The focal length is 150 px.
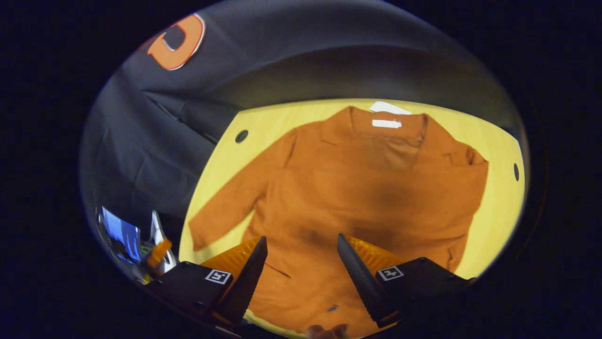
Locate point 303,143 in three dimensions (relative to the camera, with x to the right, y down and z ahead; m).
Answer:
(0.003, -0.073, 0.320)

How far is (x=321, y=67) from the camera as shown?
224 mm

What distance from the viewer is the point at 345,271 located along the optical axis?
175mm

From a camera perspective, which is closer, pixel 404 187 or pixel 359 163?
pixel 404 187

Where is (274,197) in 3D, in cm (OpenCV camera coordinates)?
(-5.3, 5.2, 28.6)

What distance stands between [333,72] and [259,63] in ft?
0.497

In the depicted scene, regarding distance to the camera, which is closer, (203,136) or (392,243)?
(392,243)

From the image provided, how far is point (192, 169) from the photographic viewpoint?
684 mm

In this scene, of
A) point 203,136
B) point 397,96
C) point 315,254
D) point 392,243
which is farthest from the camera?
point 203,136

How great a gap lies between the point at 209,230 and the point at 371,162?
1.454 ft

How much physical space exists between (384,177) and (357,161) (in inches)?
2.28

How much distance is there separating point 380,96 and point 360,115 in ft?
0.308

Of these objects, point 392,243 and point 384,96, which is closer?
point 392,243

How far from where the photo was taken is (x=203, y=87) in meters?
0.308

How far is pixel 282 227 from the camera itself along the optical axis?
0.830ft

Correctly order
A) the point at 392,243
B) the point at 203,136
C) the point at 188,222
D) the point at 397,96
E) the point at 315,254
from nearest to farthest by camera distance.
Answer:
the point at 392,243, the point at 315,254, the point at 397,96, the point at 188,222, the point at 203,136

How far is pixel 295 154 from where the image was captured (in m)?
0.320

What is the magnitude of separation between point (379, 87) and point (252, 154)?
369mm

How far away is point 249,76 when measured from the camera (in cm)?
27.5

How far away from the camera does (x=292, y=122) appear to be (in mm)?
380

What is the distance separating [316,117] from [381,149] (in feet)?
0.624

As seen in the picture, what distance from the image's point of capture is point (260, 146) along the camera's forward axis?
390 millimetres

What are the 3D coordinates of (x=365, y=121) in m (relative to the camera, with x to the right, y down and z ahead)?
(0.131, -0.122, 0.278)
